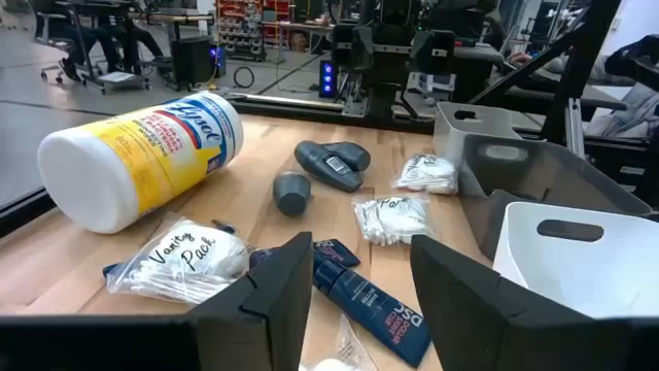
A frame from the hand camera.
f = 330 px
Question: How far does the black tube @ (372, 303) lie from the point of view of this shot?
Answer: 26.8 cm

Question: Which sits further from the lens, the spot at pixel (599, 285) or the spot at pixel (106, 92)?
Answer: the spot at pixel (106, 92)

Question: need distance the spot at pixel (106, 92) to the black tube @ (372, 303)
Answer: 363.5 cm

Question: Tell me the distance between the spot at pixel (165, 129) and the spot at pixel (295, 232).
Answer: 17.8 cm

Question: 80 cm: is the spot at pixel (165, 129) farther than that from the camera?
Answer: no

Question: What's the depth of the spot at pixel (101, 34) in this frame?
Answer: 315.0 cm

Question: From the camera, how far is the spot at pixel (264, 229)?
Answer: 37.8 cm

